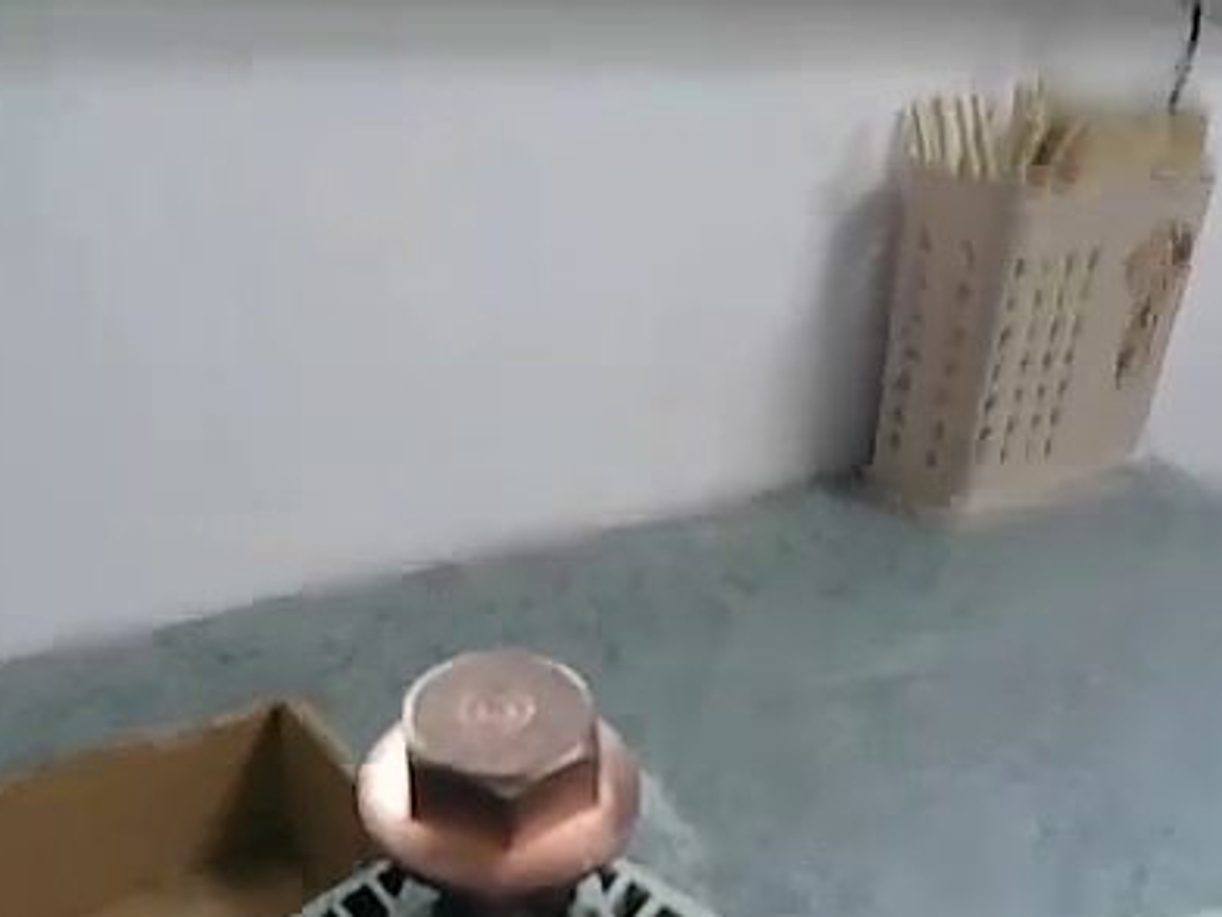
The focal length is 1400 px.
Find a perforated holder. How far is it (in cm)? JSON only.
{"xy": [1036, 291], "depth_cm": 61.6}
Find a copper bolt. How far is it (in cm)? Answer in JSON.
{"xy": [497, 775], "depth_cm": 9.5}
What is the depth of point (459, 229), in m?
0.516
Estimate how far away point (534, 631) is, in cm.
53.6
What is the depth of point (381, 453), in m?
0.541
